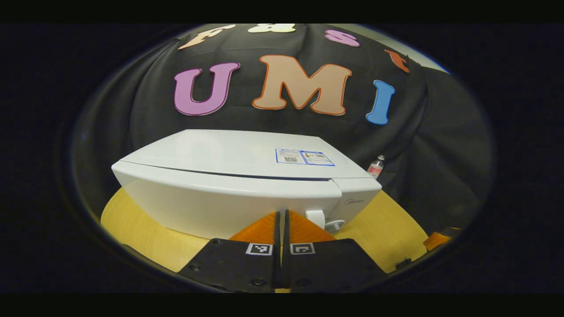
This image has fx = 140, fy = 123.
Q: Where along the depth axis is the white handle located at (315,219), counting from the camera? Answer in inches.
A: I'd say 6 in.
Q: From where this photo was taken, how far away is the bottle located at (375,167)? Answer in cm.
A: That's 52 cm.
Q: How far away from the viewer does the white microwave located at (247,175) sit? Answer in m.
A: Looks like 0.15 m.
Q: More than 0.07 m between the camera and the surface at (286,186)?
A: yes
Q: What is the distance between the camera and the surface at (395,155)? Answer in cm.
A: Looks like 53 cm.
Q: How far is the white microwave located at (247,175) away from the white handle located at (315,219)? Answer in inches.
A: It's about 4 in.
